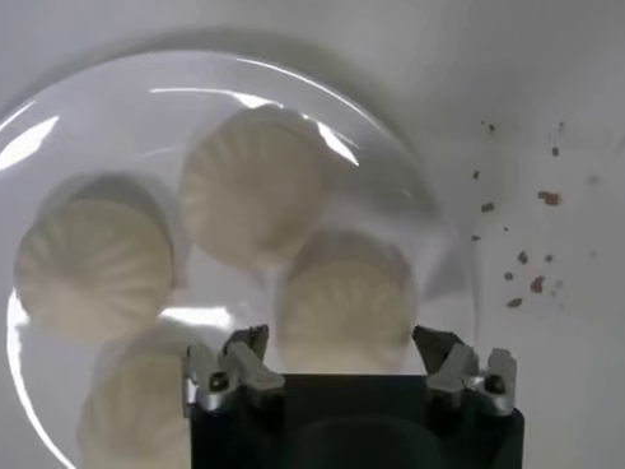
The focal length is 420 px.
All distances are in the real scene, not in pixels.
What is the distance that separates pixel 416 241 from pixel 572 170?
112 millimetres

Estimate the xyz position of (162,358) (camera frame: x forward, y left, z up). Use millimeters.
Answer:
(249, 88, -73)

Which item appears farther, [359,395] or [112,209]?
[112,209]

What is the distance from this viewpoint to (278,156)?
0.231m

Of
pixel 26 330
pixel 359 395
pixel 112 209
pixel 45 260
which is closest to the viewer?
pixel 359 395

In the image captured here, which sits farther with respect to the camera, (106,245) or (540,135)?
(540,135)

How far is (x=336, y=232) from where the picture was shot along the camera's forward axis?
25.7cm

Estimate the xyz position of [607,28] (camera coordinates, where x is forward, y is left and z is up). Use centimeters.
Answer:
(26.1, -18.7, 13.0)

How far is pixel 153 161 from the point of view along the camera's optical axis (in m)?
0.250

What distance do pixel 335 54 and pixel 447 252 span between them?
5.47 inches

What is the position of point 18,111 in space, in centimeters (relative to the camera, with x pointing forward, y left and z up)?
(22.8, 15.6, 6.5)

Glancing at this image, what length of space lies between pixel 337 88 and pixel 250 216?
9.9 cm

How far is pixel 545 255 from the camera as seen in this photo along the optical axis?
0.266 m

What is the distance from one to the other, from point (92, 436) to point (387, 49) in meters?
0.274

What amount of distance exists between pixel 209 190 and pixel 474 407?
0.532ft

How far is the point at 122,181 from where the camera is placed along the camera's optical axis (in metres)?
0.251

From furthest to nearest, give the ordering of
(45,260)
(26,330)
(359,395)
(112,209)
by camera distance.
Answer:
(26,330) → (112,209) → (45,260) → (359,395)

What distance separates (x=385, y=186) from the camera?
251mm

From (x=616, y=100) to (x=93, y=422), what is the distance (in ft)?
1.184

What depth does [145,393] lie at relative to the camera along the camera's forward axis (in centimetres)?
22.8

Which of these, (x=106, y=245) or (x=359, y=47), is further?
(x=359, y=47)

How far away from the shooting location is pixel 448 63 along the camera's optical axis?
0.853 feet

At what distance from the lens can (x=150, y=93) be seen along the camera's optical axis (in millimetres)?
238
